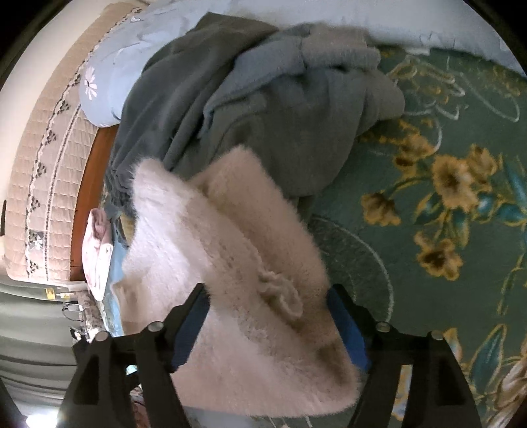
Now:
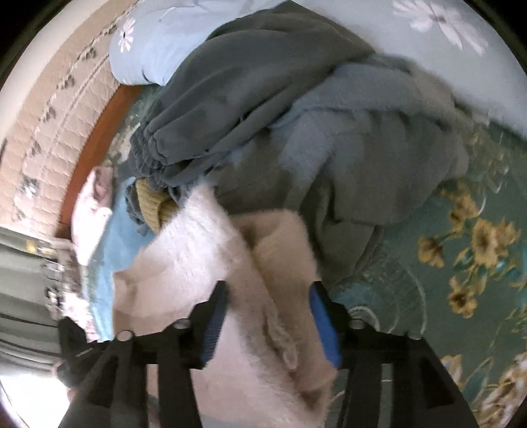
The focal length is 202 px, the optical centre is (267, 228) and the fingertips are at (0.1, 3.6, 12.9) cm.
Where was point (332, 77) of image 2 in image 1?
[231, 72]
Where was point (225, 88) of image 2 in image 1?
[155, 116]
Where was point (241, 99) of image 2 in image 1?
[165, 122]
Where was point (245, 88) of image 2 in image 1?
[167, 111]
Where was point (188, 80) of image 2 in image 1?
[130, 117]
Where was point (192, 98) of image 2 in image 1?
[135, 133]
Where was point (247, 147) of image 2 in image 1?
[182, 162]
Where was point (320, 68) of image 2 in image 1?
[216, 69]
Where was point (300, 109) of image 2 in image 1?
[207, 113]
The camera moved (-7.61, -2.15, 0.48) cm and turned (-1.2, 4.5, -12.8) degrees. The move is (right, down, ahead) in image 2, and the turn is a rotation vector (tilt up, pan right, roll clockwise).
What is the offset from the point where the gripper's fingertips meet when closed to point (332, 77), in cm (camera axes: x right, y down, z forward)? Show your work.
Same point in image 1: (231, 72)
Lens distortion: too large to triangulate
Depth ≈ 14.6 cm
Right of the camera ≈ 6.2 cm
Down from the camera ≈ -14.5 cm
From the fingertips = (right, down, depth) - fingertips = (6.2, -14.5, 14.6) - (0.1, 3.6, 12.9) = (6.1, -18.1, 1.7) cm
Between the fingers? no
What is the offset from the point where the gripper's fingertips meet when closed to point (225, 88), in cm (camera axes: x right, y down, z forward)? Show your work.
Same point in image 1: (155, 116)
Lens distortion: too large to triangulate
Depth ≈ 18.0 cm
Right of the camera ≈ -4.7 cm
Down from the camera ≈ -15.6 cm
From the fingertips = (right, down, depth) - fingertips = (-4.7, -15.6, 18.0) - (0.1, 3.6, 12.9) = (-4.8, -19.2, 5.1) cm
Between the fingers? no
